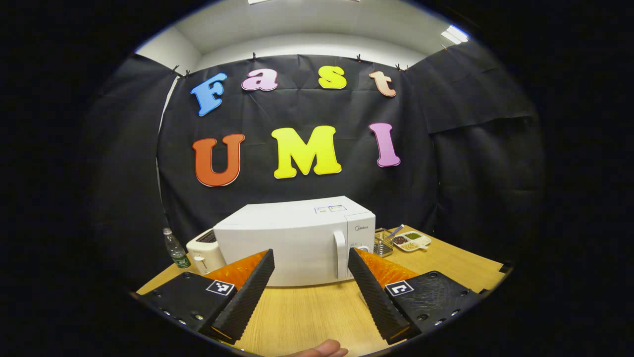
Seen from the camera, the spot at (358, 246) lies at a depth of 34cm.
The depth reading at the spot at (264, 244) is 32cm.
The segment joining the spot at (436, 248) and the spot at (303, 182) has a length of 69cm.
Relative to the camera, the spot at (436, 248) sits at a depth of 42cm.
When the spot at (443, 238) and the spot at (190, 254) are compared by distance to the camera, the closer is the spot at (190, 254).
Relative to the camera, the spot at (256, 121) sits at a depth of 74cm.
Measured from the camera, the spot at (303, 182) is 77cm away.
